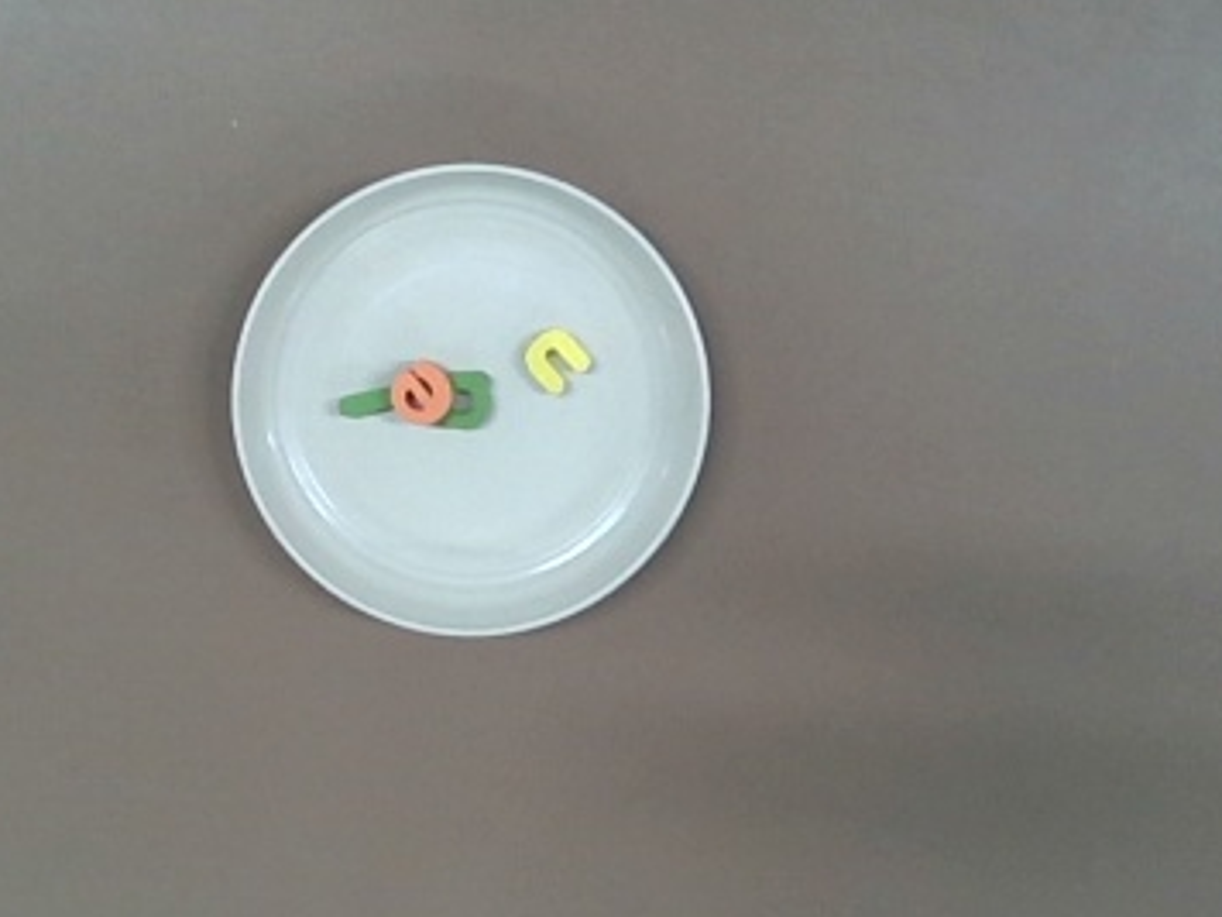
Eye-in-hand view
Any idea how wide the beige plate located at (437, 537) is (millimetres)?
Close to 200 mm.
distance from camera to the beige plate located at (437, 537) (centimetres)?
It's 58.4 cm away.
